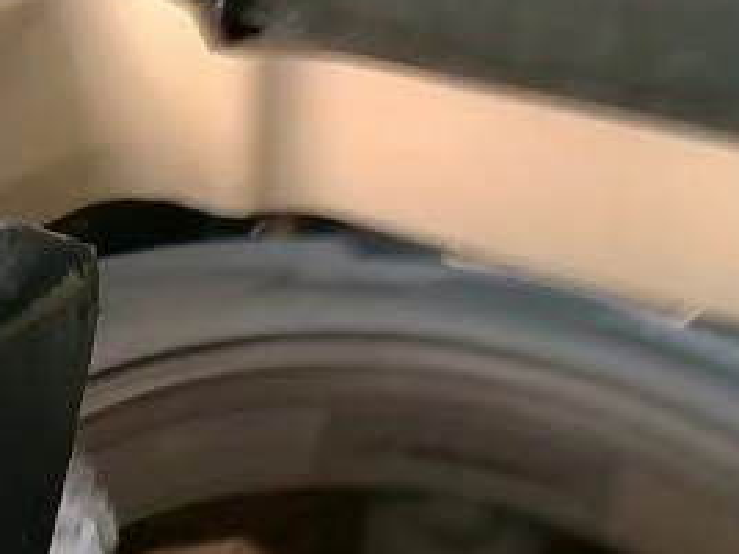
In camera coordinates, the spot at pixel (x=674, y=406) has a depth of 40 centimetres.
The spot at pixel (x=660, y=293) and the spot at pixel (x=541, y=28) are 11 centimetres apart.
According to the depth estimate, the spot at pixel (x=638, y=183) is 40 centimetres from the camera.
